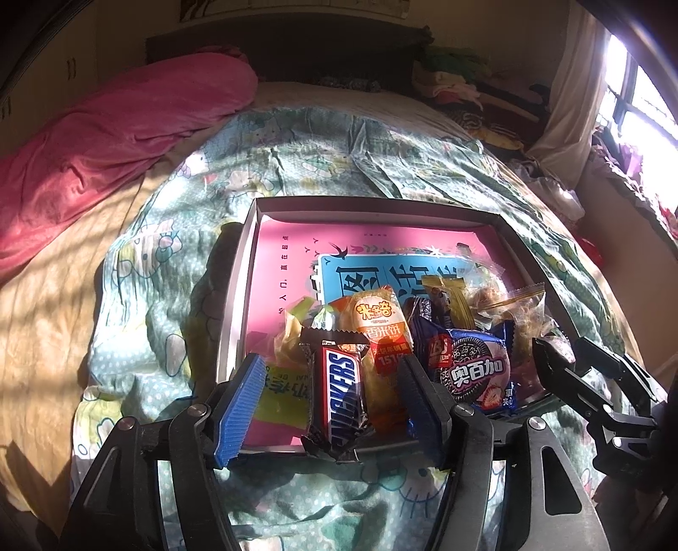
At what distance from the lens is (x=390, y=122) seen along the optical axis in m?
0.666

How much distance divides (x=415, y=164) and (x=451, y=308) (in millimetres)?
381

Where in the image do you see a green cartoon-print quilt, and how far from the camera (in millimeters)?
(339, 153), 418 millimeters

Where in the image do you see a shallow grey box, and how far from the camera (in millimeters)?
(373, 207), 272 millimeters

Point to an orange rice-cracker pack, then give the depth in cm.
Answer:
[382,331], 16.5 cm

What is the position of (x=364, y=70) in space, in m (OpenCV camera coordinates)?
(0.215, -1.522, 1.329)

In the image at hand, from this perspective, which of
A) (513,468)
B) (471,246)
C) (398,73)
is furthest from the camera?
(398,73)

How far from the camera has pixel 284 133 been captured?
0.457m

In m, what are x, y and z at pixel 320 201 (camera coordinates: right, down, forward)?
(-0.014, -0.092, 0.261)

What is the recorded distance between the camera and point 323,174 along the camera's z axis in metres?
0.360

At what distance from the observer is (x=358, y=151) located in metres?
0.447

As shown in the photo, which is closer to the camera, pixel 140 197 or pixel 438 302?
pixel 438 302

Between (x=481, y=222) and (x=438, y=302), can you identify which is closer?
(x=438, y=302)

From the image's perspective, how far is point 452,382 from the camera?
124 millimetres

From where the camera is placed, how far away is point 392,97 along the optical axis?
1177mm

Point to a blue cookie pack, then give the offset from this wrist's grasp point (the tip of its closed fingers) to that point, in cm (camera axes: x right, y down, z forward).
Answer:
[475, 369], offset (7.9, 0.9, -0.4)

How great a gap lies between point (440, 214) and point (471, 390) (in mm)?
222

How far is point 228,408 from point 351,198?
0.785 feet

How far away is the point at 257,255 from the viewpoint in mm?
228

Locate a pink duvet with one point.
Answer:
[106, 127]

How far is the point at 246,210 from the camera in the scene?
26.8cm

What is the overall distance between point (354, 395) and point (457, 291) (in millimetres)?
117
